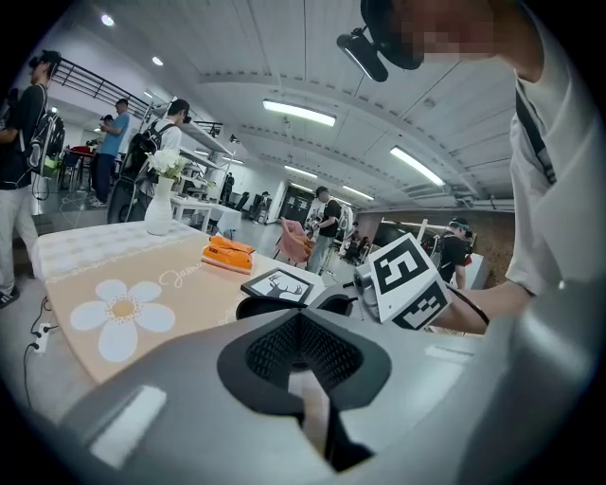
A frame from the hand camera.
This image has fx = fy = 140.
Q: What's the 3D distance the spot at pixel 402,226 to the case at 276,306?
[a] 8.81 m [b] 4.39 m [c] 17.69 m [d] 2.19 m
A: b
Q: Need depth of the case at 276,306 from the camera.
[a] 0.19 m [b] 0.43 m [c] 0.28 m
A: c
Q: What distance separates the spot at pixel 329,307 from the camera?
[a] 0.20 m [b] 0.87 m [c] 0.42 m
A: a
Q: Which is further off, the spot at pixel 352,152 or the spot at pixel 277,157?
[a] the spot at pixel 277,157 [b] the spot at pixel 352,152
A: a
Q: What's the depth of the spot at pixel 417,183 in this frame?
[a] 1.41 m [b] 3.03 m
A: b
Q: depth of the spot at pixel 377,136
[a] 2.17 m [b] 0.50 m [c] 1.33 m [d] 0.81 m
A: a
